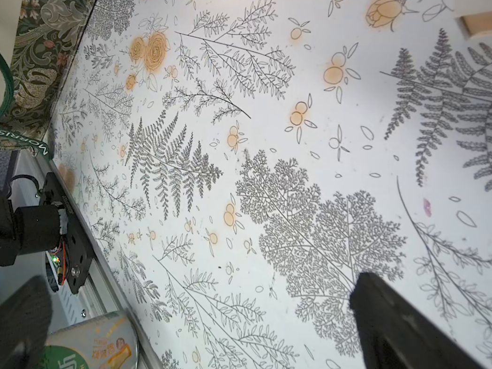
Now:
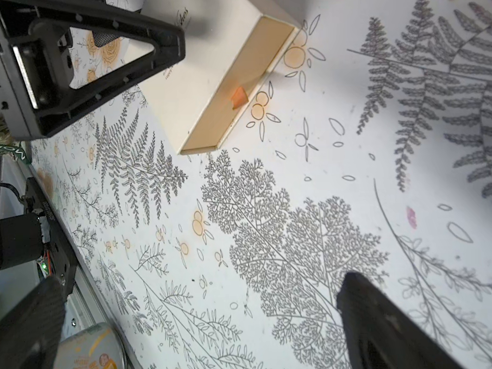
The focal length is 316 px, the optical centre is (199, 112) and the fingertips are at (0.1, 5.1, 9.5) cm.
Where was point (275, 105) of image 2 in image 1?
[312, 114]
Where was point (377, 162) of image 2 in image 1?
[400, 162]
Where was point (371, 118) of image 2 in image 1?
[397, 127]
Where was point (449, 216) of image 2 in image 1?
[458, 206]
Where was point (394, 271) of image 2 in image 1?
[410, 252]
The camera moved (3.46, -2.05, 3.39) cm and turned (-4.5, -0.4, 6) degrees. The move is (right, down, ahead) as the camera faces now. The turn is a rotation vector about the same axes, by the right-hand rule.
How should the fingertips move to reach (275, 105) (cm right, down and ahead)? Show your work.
Match in image 1: (312, 114)
Lens distortion: small
Without the rotation = (312, 114) rotated by (4.5, 0.4, -6) degrees = (313, 77)
Shift in x = 313 - 275 = 38 px
Pixels from centre = 313 - 199 = 114 px
Depth = (focal length * move right - pixels from centre * move ahead) / shift = (316 * 3.46 - 114 * 3.39) / 38 = (1093.36 - 386.46) / 38 = 706.9 / 38 = 18.6 cm
Right of the camera = (x - centre x) * depth / focal length = (275 - 199) * 18.6 / 316 = 4.5 cm
Down from the camera = (y - centre y) * depth / focal length = (105 - 112) * 18.6 / 316 = -0.4 cm
Offset = (right, down, depth) - fingertips = (4.5, -0.4, 18.6) - (0.1, 5.1, 9.5) = (4.4, -5.5, 9.1) cm
Between the fingers? no
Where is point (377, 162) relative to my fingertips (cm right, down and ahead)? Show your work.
Match in image 1: (400, 162)
Lens distortion: small
Without the rotation = (400, 162) rotated by (4.5, 0.4, -6) degrees = (405, 116)
Shift in y = 116 - 162 = -46 px
Pixels from centre = 116 - 112 = 4 px
Depth = (focal length * move down - pixels from centre * move ahead) / shift = (316 * (-2.05) - 4 * 3.39) / (-46) = (-647.8 - 13.56) / (-46) = -661.36 / (-46) = 14.4 cm
Right of the camera: about 8.1 cm
Down from the camera: about 2.1 cm
Offset = (right, down, depth) - fingertips = (8.1, 2.1, 14.4) - (0.1, 5.1, 9.5) = (8.0, -3.0, 4.9) cm
Between the fingers? no
